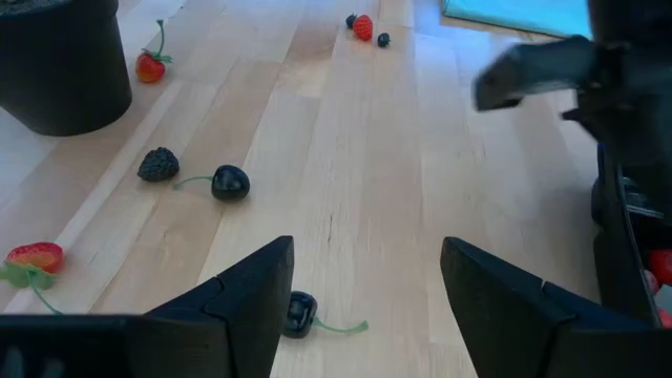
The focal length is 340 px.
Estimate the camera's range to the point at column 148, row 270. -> about 7.9 in
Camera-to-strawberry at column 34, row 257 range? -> about 7.2 in
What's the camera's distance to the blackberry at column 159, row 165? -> about 9.2 in
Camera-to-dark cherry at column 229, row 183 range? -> about 8.9 in
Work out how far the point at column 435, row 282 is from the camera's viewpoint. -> about 8.5 in
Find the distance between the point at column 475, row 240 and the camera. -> about 9.4 in
